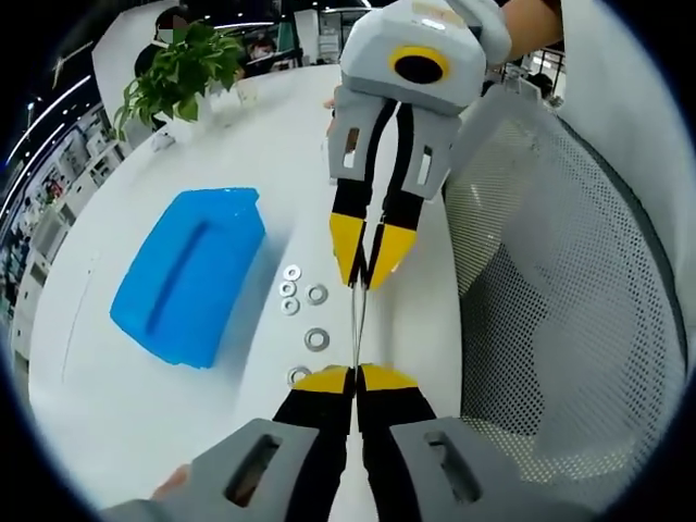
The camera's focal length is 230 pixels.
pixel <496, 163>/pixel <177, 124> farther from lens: Pixel <177, 124>
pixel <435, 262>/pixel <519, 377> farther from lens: Pixel <435, 262>
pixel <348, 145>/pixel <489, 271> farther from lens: Pixel <489, 271>
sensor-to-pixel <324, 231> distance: 23.2 centimeters
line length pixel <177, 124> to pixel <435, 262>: 70.0 centimeters
